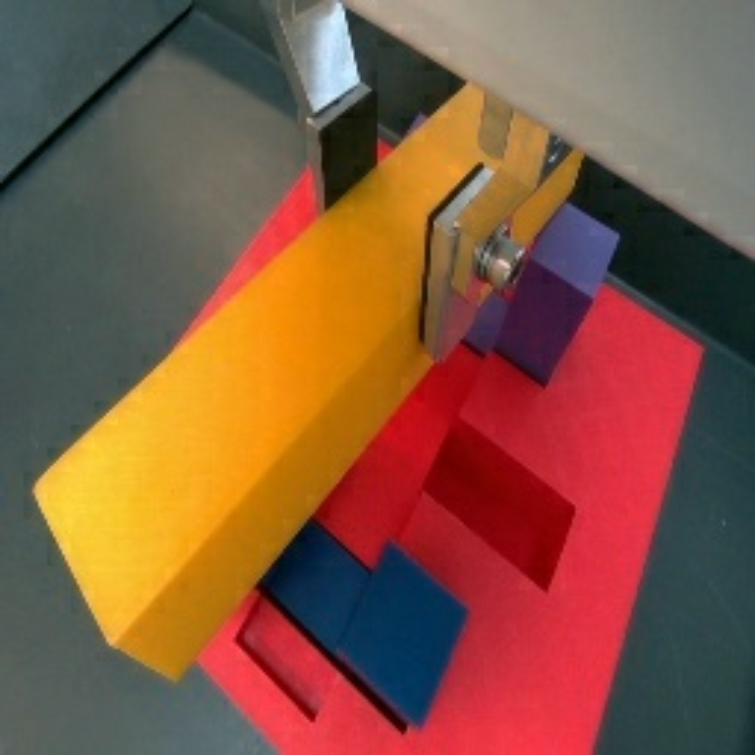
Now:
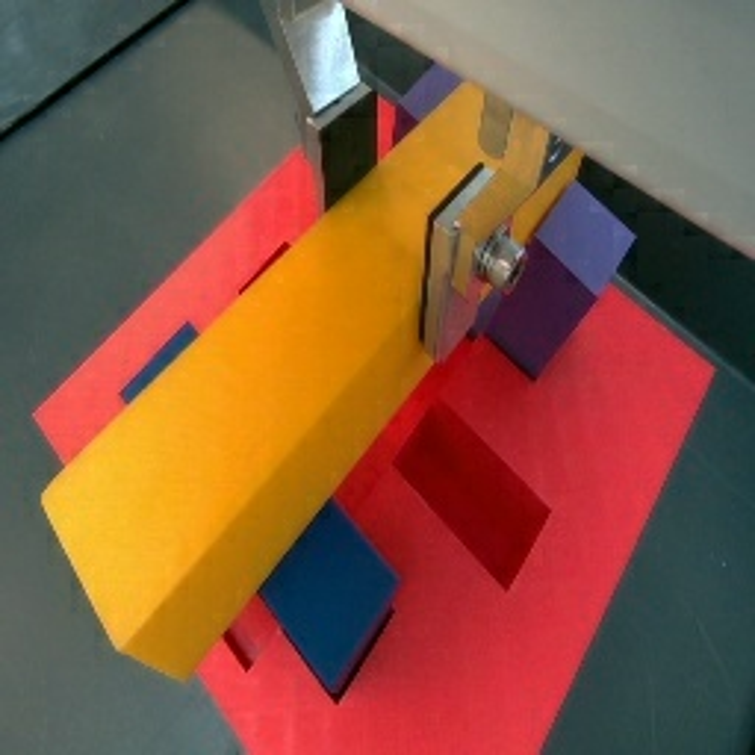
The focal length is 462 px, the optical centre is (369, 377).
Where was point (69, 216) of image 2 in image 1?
[54, 288]
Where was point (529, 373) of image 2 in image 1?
[539, 380]
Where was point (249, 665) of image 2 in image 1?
[311, 713]
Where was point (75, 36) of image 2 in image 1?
[39, 101]
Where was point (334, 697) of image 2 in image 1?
[402, 727]
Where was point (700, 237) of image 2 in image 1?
[673, 225]
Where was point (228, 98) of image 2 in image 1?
[204, 144]
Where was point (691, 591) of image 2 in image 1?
[698, 554]
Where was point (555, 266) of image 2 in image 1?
[565, 283]
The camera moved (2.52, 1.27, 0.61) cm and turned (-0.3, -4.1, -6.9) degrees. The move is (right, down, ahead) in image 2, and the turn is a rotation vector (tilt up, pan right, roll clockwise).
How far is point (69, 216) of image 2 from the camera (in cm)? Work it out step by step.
In image 1: (54, 288)
Lens distortion: small, but non-square pixels can throw off triangulation
Estimated depth ≈ 31.9 cm
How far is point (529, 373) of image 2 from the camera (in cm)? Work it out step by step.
In image 1: (539, 380)
Lens distortion: small
Corrected for the turn = (539, 380) rotated by (0.3, 4.1, 6.9) degrees = (576, 401)
Shift in x = 576 − 529 = 47 px
Pixels from centre = 576 − 369 = 207 px
Depth = (focal length × move right − pixels from centre × move ahead) ÷ shift = (462 × 2.52 − 207 × 0.61) ÷ 47 = (1164.24 − 126.27) ÷ 47 = 1037.97 ÷ 47 = 22.1 cm
